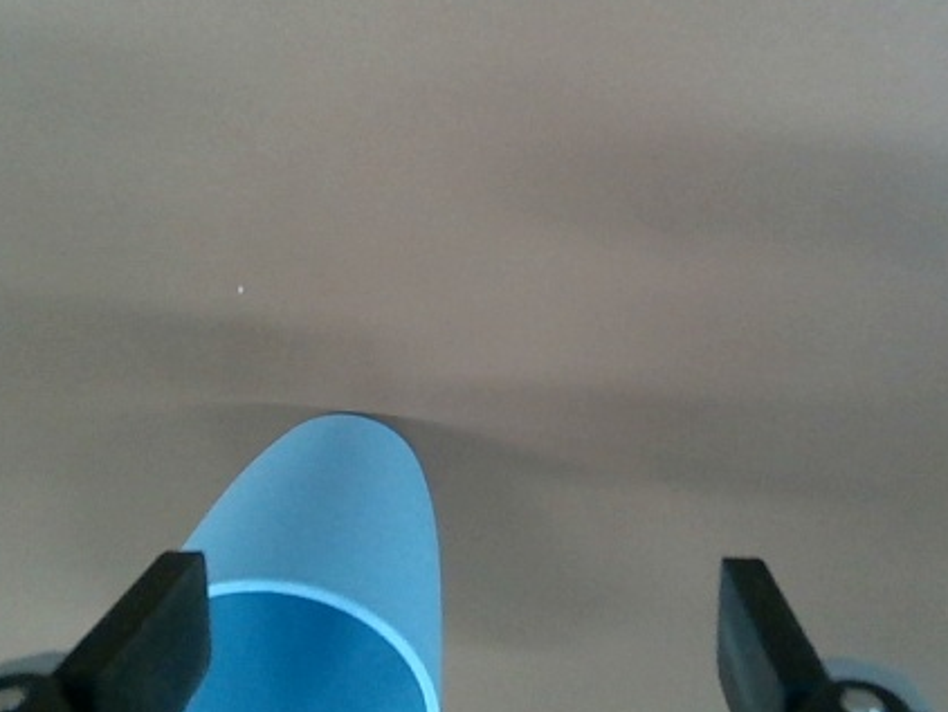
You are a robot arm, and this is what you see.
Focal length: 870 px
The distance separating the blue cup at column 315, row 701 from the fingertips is 0.114 metres.
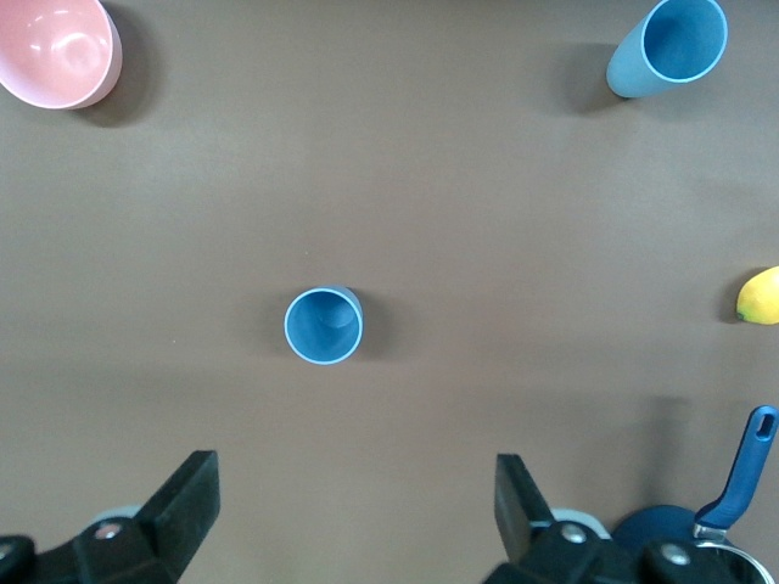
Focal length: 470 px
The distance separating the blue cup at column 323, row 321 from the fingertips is 0.414 metres.
